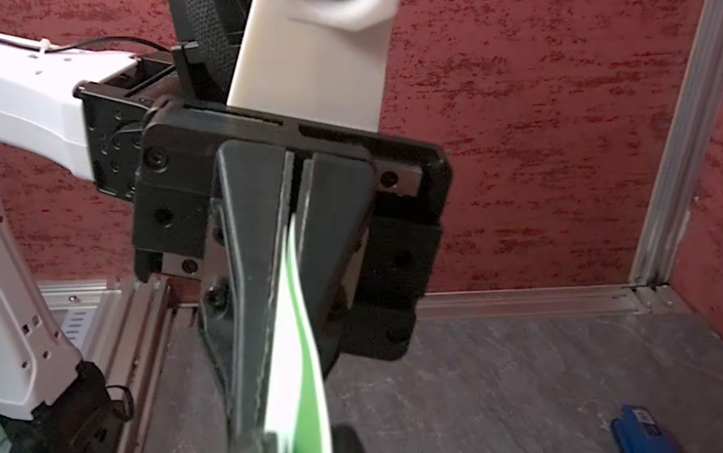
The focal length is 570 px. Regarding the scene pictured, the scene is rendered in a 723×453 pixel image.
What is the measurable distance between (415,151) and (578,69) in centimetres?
63.8

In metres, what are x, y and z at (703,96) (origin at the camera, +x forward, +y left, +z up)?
(0.767, -0.430, 0.161)

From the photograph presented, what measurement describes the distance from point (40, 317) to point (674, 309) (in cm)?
80.8

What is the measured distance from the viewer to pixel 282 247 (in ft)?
0.456

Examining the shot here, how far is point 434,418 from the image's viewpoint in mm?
681

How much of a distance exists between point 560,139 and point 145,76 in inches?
25.25

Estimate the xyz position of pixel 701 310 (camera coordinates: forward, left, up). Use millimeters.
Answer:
(858, -455, -97)

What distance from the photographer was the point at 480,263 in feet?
2.937

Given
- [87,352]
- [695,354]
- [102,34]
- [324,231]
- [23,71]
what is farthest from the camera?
[695,354]

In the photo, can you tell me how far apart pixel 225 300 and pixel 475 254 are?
742mm

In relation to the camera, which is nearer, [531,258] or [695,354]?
[695,354]

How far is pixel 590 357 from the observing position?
0.767 m

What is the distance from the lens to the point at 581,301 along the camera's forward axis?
0.876 metres

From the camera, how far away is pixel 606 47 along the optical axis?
739 millimetres

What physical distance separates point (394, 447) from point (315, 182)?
0.544 m

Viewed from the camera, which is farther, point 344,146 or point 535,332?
point 535,332

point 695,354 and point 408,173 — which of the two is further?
point 695,354

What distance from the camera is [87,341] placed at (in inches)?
28.77

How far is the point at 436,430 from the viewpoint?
2.202 feet

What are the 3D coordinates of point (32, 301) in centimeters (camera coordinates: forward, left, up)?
(46.5, 28.3, -5.9)

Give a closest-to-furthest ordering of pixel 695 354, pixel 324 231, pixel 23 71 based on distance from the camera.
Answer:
pixel 324 231 → pixel 23 71 → pixel 695 354

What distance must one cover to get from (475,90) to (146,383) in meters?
0.537

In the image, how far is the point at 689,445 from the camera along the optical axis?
0.681 m
